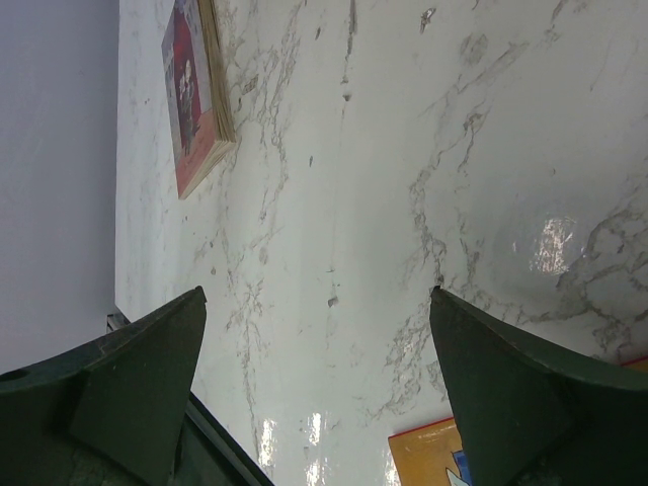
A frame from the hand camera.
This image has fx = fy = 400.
line length the surface at (x=431, y=125) to the surface at (x=204, y=462): 38.4 cm
distance from camera to the surface at (x=158, y=209): 49.9 cm
the surface at (x=632, y=320) distance to camera: 12.3 cm
the surface at (x=15, y=308) depth value: 65.6 cm
more distant of the surface at (x=522, y=308) / the surface at (x=204, y=462): The surface at (x=204, y=462)
the surface at (x=158, y=209) distance from the surface at (x=15, y=308): 37.6 cm
distance camera to the surface at (x=431, y=125): 18.1 cm
the surface at (x=601, y=279) depth from viewpoint: 13.0 cm
